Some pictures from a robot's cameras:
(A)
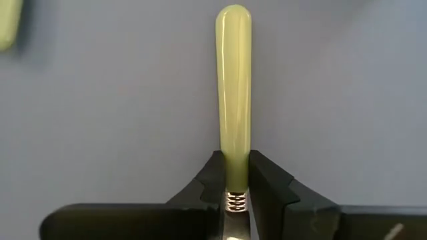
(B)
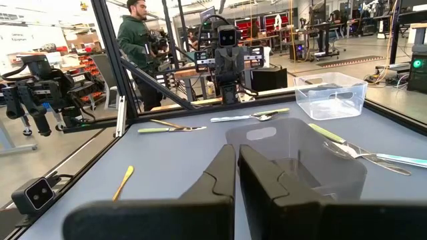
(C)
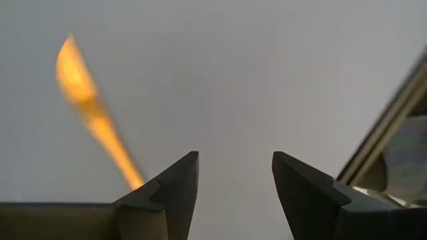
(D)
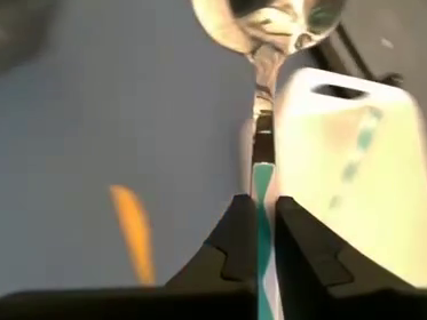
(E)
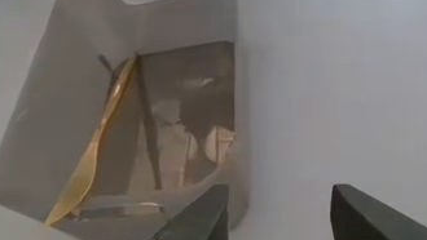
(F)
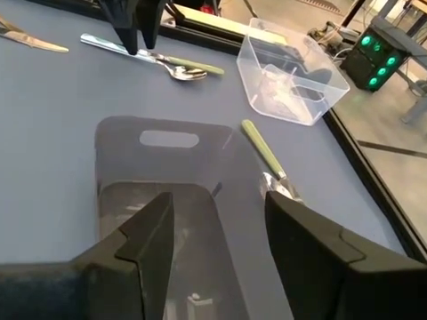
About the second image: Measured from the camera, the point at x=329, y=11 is 194.0 in away.
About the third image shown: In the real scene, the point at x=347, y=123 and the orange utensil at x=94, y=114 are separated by 7.8 in, point to point.
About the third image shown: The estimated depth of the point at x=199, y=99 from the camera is 5.8 in.
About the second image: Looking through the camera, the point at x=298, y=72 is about 172.4 in away.
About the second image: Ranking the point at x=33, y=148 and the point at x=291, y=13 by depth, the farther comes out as the point at x=291, y=13.
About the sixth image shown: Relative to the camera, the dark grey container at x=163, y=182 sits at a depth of 12.1 in.
